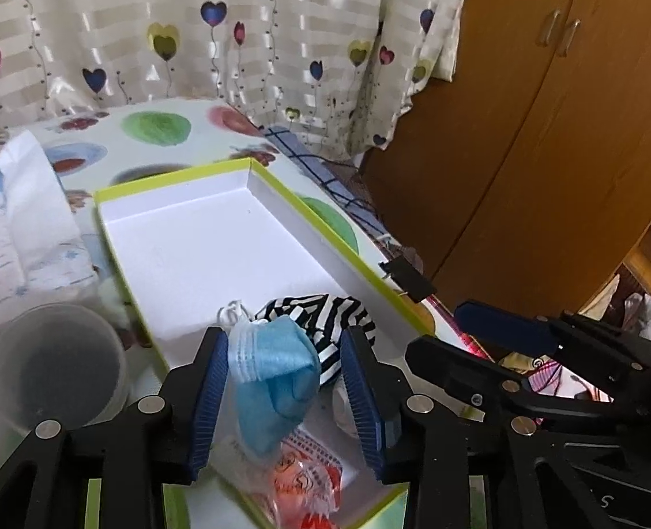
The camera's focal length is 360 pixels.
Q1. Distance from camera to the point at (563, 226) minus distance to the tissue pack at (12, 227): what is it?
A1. 583 millimetres

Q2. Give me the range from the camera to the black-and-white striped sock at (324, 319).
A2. 205 millimetres

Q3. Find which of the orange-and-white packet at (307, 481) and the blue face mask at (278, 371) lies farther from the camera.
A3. the orange-and-white packet

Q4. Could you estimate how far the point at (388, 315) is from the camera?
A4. 250 millimetres

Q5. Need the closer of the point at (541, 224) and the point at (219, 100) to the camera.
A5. the point at (219, 100)

